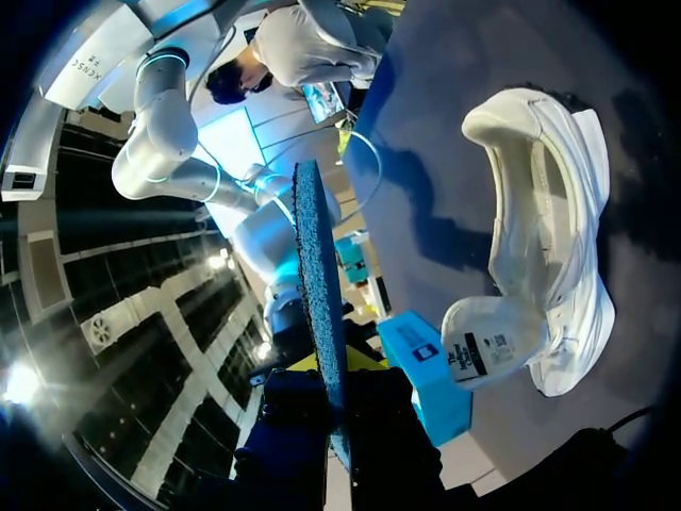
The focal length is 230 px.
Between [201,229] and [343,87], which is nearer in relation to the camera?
[343,87]

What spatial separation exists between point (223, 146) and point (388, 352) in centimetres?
179.9

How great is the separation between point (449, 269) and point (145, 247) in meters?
5.17

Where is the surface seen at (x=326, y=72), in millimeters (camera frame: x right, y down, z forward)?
(-48, -716, 638)

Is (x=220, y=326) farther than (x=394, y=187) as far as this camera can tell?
Yes

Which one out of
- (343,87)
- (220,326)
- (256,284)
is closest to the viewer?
(343,87)

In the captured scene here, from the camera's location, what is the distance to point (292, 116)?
1597 mm

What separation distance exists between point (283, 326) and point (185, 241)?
19.425 ft

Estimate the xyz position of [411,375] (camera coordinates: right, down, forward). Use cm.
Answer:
(16.1, 25.5, 43.6)

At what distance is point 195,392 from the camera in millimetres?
3317

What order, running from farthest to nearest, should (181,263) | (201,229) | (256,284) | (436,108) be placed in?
(201,229)
(181,263)
(256,284)
(436,108)

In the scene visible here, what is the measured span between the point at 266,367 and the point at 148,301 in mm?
4665

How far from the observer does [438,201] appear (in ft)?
1.20

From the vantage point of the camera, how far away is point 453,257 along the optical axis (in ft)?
1.24

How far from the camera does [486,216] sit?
0.832ft

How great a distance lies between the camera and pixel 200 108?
1669mm

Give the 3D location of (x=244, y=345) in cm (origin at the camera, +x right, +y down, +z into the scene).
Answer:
(-269.1, 241.6, 569.0)

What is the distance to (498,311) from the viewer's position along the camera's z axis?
0.439ft

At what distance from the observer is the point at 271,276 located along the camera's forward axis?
1.129 feet

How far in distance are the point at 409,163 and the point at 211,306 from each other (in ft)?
19.13

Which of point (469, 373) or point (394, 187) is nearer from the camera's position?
point (469, 373)

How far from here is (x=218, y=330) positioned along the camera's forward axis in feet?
16.12

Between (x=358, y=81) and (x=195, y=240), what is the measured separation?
228.35 inches
